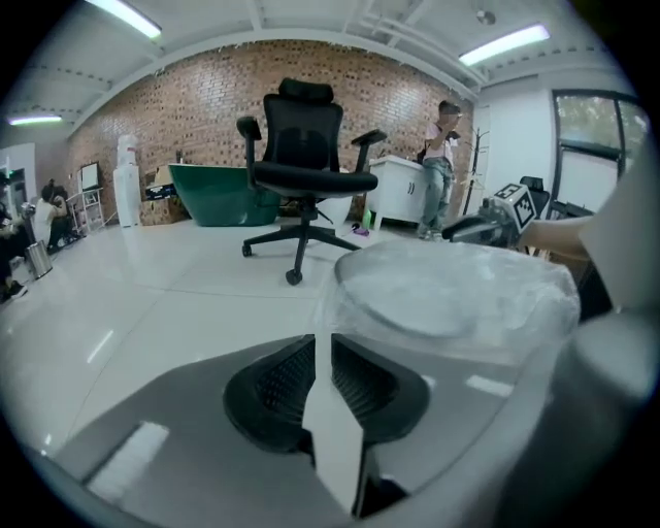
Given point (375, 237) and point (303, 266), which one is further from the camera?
point (375, 237)

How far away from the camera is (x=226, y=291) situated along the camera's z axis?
0.548 m

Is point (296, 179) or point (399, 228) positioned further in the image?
point (399, 228)

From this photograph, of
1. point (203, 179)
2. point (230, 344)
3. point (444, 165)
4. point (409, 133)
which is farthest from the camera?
point (409, 133)

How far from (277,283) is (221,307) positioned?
244 millimetres

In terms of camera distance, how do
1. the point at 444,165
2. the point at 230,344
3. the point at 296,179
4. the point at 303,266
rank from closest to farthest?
the point at 230,344 < the point at 296,179 < the point at 303,266 < the point at 444,165

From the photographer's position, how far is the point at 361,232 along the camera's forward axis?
1455mm

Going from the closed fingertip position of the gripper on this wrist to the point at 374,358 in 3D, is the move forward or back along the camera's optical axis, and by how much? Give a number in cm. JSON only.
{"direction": "back", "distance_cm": 3.8}

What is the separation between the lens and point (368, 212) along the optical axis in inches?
58.44

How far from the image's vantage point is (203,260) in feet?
2.416

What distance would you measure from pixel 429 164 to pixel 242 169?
1.784 metres

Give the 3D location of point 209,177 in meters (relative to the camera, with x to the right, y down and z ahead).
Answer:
(-0.992, -0.727, 1.067)

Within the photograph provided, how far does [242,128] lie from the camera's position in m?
0.450

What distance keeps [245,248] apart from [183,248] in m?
0.547

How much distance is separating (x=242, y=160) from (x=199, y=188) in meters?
0.763

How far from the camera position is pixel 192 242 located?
94.6 centimetres

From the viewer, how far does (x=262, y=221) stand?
1.428m

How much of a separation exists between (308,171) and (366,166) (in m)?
1.700

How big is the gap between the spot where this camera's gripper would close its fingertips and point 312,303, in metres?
0.456

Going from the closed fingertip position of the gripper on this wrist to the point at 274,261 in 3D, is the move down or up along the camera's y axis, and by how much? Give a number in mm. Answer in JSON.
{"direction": "up", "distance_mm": 57}

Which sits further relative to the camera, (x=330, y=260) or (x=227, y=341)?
(x=330, y=260)

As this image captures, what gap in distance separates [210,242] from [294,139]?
2.923 feet

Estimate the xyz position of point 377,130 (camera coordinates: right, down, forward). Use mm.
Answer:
(237, -591, 557)

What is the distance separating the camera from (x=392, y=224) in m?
2.066

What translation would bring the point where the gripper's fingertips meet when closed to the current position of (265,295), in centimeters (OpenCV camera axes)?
(-23.3, 7.4, 45.3)

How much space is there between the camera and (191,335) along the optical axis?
346mm

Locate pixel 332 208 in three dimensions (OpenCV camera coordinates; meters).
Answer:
(0.074, -0.534, 1.513)
